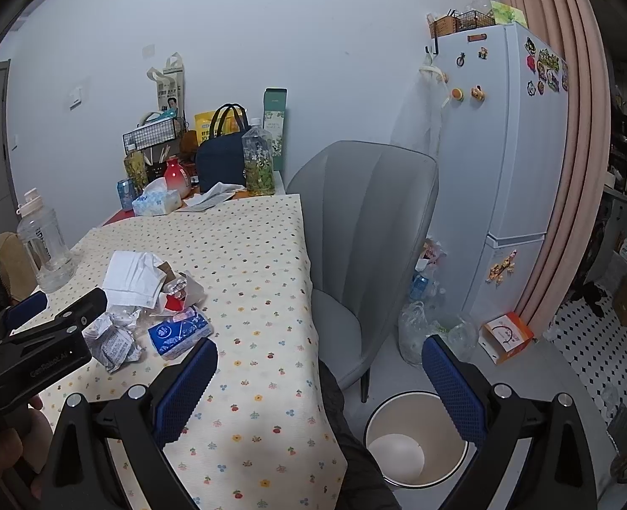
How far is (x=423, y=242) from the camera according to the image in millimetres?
467

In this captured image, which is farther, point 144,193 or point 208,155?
point 208,155

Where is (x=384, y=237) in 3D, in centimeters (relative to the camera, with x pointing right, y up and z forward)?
(16.5, 4.2, 58.4)

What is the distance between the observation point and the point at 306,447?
6.97 inches

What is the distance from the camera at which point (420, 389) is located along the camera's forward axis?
909 millimetres

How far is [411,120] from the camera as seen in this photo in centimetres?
103.3

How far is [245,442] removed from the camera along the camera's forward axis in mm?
176

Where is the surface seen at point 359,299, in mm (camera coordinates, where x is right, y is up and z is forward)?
(125, -122, 694)

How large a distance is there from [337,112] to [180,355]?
1.098 meters

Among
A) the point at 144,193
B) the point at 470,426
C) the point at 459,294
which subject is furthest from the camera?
the point at 459,294

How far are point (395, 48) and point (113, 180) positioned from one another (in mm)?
1481

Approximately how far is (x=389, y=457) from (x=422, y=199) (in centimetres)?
67.9

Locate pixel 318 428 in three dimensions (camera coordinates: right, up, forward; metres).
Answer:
(0.004, -0.159, 0.199)

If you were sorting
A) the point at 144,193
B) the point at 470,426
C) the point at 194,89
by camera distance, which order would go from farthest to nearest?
1. the point at 194,89
2. the point at 144,193
3. the point at 470,426

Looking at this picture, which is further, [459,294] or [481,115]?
[459,294]

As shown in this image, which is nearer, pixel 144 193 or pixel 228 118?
pixel 144 193

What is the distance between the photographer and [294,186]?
76.4cm

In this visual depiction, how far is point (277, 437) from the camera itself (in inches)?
7.18

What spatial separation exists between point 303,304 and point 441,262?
41.05 inches

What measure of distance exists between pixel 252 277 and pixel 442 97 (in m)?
1.085

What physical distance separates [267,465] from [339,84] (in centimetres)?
122.9

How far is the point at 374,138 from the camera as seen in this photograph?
3.619 feet

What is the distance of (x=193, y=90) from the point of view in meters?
0.870
